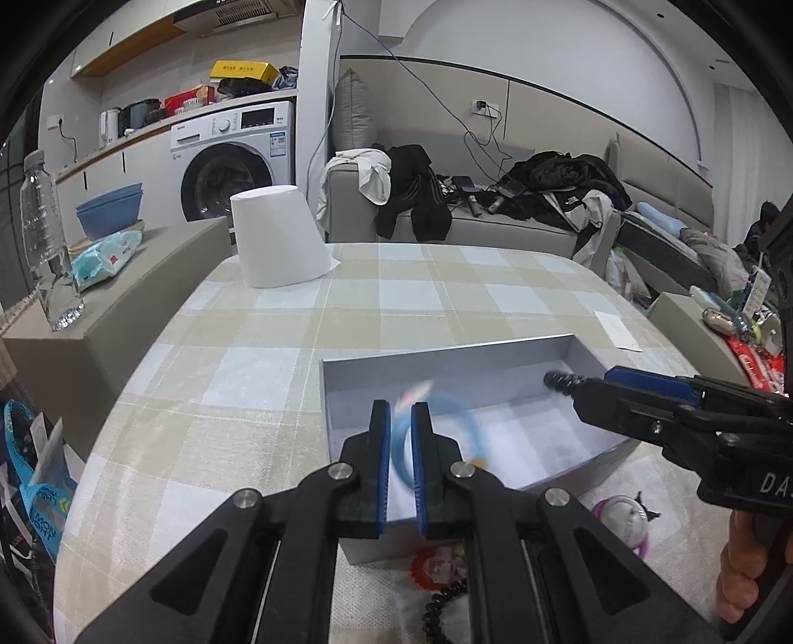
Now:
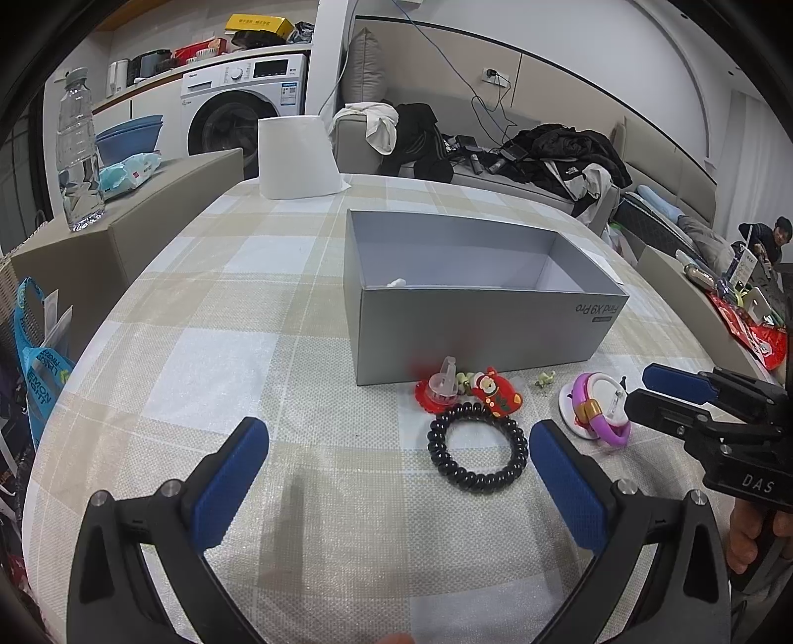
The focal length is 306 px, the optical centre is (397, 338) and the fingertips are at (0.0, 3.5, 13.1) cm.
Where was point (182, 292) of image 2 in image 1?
[162, 428]
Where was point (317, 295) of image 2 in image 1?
[301, 441]
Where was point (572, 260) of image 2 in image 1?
[588, 365]
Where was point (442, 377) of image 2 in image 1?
[438, 559]
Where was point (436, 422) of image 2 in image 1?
[431, 605]
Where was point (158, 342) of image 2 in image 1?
[145, 495]
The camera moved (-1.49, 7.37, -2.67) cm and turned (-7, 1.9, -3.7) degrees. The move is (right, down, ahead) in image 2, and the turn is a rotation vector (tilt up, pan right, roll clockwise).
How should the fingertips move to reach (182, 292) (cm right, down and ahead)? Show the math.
In image 1: (162, 428)
Lens distortion: too large to triangulate
Depth ≈ 20.3 cm
Right of the camera ≈ -17.6 cm
Down from the camera ≈ -3.7 cm
Offset = (right, down, depth) - fingertips = (-17.6, -3.7, 20.3) - (0.0, 3.5, 13.1) = (-17.6, -7.2, 7.2) cm
Would the fingertips close on that exact spot? no
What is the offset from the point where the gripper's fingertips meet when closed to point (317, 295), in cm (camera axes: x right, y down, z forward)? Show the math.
In image 1: (301, 441)
Lens distortion: too large to triangulate
Depth ≈ 22.2 cm
Right of the camera = (x - centre x) · depth / focal length = (317 - 397) · 22.2 / 306 = -5.8 cm
Down from the camera = (y - centre y) · depth / focal length = (295 - 338) · 22.2 / 306 = -3.1 cm
Offset = (right, down, depth) - fingertips = (-5.8, -3.1, 22.2) - (0.0, 3.5, 13.1) = (-5.8, -6.6, 9.1) cm
Would the fingertips close on that exact spot? no
